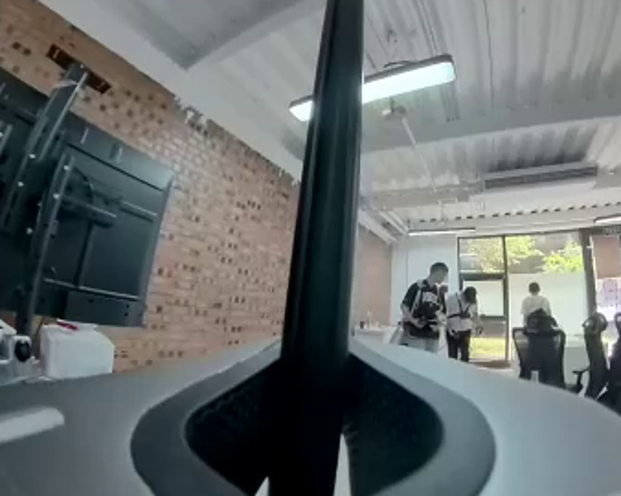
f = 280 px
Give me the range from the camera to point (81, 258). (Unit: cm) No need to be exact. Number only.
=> 77
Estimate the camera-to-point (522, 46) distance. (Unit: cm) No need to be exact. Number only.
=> 122
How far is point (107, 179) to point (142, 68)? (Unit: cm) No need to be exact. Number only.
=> 106
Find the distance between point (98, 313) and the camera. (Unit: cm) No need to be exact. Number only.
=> 80
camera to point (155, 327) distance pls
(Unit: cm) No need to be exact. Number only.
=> 158
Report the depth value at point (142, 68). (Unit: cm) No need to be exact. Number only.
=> 137
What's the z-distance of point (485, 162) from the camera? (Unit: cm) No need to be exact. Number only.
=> 267
